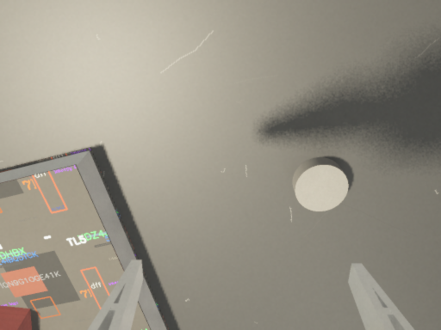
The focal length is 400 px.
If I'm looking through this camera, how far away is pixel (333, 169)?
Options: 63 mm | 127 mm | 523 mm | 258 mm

258 mm

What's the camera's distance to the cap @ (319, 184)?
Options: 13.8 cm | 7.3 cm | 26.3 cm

26.3 cm

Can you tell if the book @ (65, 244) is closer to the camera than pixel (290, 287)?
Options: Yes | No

Yes

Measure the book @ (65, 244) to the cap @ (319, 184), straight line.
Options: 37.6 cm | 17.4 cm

17.4 cm

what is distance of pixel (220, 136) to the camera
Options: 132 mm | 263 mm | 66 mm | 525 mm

263 mm

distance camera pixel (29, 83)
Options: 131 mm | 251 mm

251 mm

